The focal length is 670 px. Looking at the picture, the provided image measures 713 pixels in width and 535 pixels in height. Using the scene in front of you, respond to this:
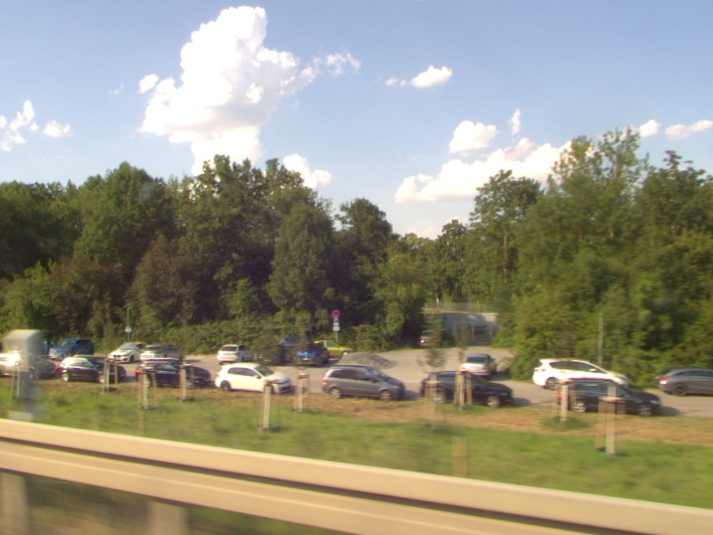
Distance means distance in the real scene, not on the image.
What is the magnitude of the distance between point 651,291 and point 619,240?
12013 mm

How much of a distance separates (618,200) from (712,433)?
3309 centimetres

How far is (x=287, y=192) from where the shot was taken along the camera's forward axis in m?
68.9

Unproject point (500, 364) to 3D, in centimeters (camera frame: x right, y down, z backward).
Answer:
(1054, 694, -5067)

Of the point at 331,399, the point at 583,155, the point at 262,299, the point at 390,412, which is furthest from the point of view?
the point at 262,299

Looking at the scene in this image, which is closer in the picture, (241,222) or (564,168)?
(564,168)

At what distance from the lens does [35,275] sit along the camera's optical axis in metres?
61.2

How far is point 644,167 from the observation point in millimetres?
57398

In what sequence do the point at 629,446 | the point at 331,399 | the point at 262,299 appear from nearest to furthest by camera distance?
1. the point at 629,446
2. the point at 331,399
3. the point at 262,299

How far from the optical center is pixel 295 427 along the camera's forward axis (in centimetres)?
2457

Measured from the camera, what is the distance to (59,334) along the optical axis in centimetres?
5945

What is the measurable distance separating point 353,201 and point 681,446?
49101 millimetres

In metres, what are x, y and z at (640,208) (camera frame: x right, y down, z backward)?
(20.62, -4.11, -51.72)

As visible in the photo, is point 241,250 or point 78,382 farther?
point 241,250

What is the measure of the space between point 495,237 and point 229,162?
28989 millimetres

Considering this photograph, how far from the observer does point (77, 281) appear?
59404 millimetres

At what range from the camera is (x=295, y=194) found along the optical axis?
2759 inches

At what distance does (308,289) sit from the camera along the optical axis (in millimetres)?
59860

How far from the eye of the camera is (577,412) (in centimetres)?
3242

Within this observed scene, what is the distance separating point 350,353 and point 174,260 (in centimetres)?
1894

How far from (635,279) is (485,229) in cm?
2062

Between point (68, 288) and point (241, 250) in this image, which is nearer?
point (68, 288)

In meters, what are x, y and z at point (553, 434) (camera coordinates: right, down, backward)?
(8.07, 6.65, -28.36)
